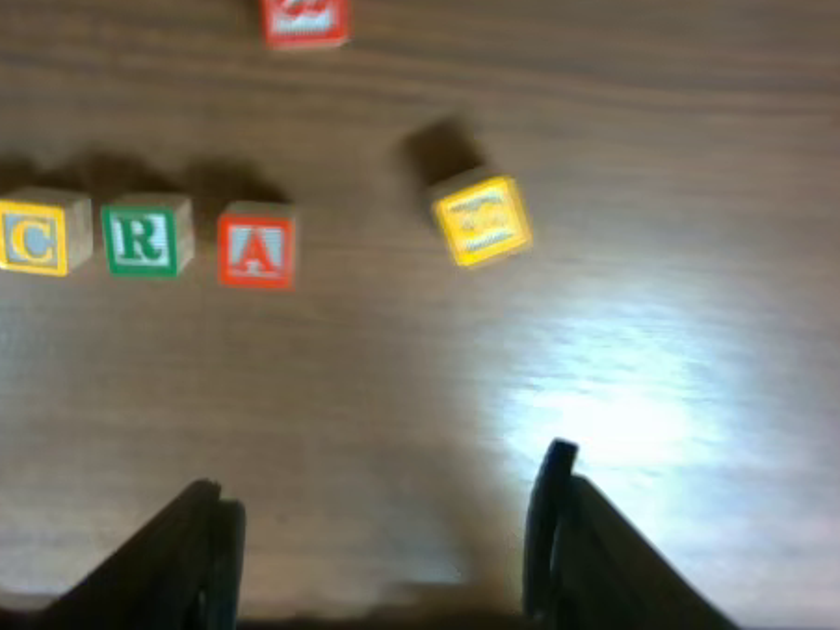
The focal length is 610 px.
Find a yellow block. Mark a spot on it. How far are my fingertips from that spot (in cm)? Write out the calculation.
Where the fingertips would meet: at (348, 514), depth ≈ 9.5 cm
Yellow block: at (480, 210), depth ≈ 25.2 cm
Ahead = object depth - fingertip depth = 25.2 - 9.5 = 15.7 cm
Right of the fingertips ≈ 5.5 cm
Down from the fingertips ≈ -6.9 cm
Total distance = sqrt(ahead^2 + right^2 + down^2) = sqrt(15.7^2 + 5.5^2 + (-6.9)^2) = 18.0 cm
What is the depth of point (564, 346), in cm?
30.9
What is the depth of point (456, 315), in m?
0.303
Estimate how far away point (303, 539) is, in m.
0.352
